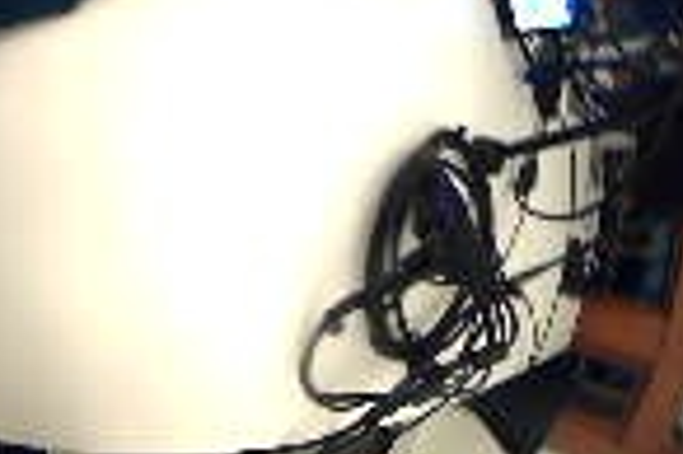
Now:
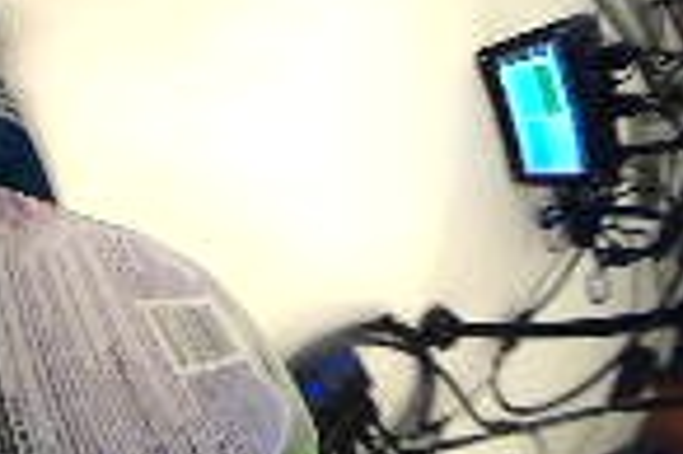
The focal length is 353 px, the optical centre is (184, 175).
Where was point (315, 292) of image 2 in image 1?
[392, 88]
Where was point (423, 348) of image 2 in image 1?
[474, 169]
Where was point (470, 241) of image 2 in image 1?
[483, 74]
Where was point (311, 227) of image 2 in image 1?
[381, 13]
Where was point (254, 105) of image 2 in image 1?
out of view
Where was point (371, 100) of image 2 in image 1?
out of view
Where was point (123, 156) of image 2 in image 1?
out of view
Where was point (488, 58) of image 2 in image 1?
out of view
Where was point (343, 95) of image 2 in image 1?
out of view
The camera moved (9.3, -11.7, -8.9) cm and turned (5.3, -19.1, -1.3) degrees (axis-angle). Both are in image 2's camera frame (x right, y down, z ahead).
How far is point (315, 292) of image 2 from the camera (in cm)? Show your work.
In image 1: (392, 88)
Lens distortion: too large to triangulate
Depth by eye: about 23.5 cm
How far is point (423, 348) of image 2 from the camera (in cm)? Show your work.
In image 1: (474, 169)
Lens distortion: too large to triangulate
Depth by eye: about 22.4 cm
